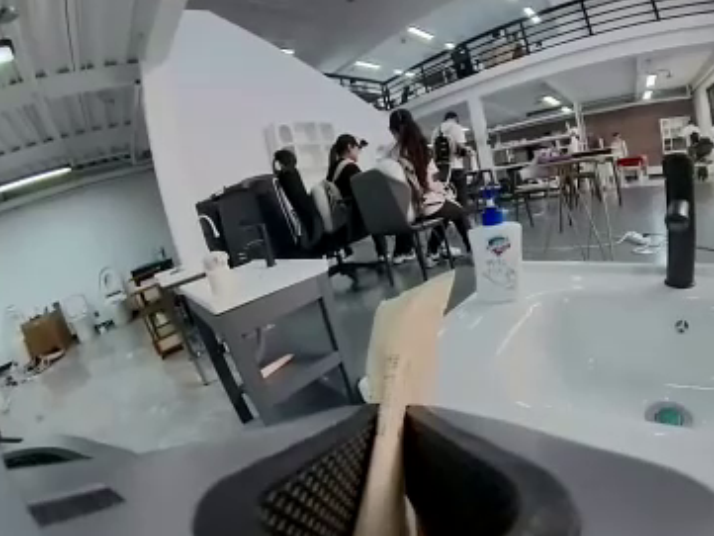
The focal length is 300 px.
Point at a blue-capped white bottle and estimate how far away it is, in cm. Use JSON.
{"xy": [499, 240], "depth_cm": 40.4}
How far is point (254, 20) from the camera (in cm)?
543.4
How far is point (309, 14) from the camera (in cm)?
592.2
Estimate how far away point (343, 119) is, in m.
4.36
